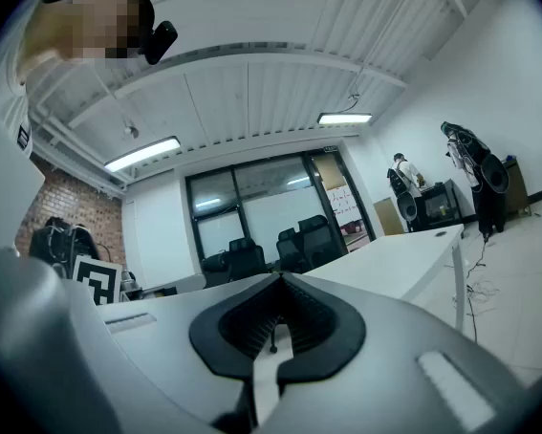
Which is farther away in this picture, the table at <404, 258> or the spot at pixel <319, 175>?
=> The farther one is the spot at pixel <319, 175>.
I want the depth gap: how far behind the spot at pixel <170, 129> is the spot at pixel <238, 139>? Roughly is fine.
=> My estimate is 0.8 metres.
Which is the more faraway one, the spot at pixel <298, 179> or the spot at pixel <188, 137>?
=> That would be the spot at pixel <298, 179>.
Work out how far the spot at pixel <319, 175> is from the table at <404, 258>. Roughly is fine.
=> Best guess: 2.8 metres.
Estimate depth: the spot at pixel <269, 262>. Roughly is fine.
=> It's about 2.6 metres away.
Find the depth of the spot at pixel <217, 141>. Roughly is fine.
=> Maybe 2.4 metres.
